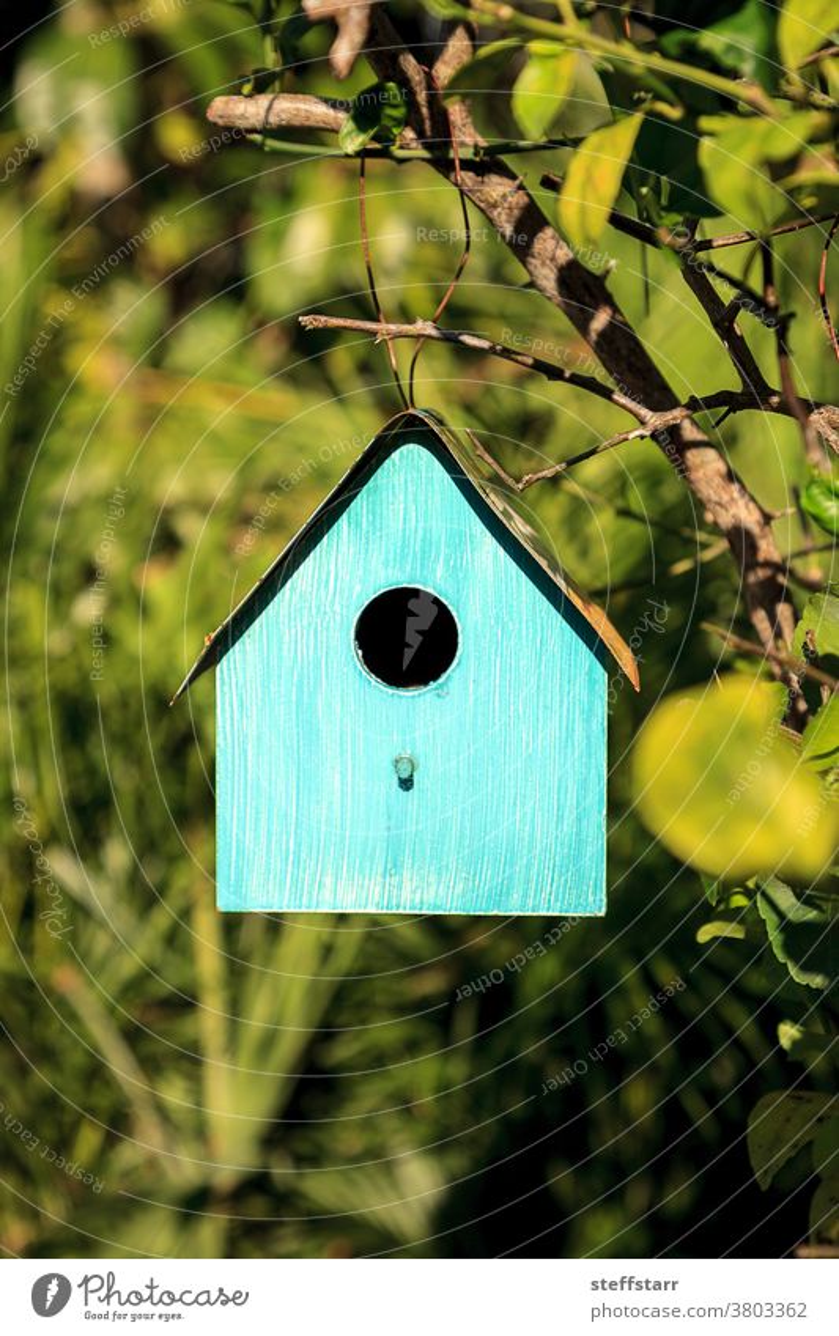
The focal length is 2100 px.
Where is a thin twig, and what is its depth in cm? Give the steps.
Pixel: (564, 373)
Endpoints: (299, 317), (824, 406)
Span in the image = √((824 - 299)² + (406 - 317)²) = 532 px
Actual span ≈ 19.1 cm
Distance = focal length × actual span / span in the image = 2100 × 19.1 / 532 = 75.4 cm
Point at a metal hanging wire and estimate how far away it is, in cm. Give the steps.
Pixel: (372, 279)
Endpoints: (362, 150), (403, 405)
Span in the image = √((403 - 362)² + (405 - 150)²) = 258 px
Actual span ≈ 9.4 cm
Distance = focal length × actual span / span in the image = 2100 × 9.4 / 258 = 76.5 cm
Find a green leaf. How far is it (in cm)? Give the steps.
Pixel: (732, 784)
Endpoints: (663, 702), (813, 878)
Span in the image = √((813 - 663)² + (878 - 702)²) = 231 px
Actual span ≈ 8.0 cm
Distance = focal length × actual span / span in the image = 2100 × 8.0 / 231 = 72.7 cm
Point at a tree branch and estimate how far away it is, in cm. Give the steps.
Pixel: (583, 318)
Endpoints: (375, 11), (790, 639)
Span in the image = √((790 - 375)² + (639 - 11)²) = 753 px
Actual span ≈ 28.8 cm
Distance = focal length × actual span / span in the image = 2100 × 28.8 / 753 = 80.3 cm
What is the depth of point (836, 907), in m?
0.779
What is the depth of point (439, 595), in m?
0.798
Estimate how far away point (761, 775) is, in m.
0.729
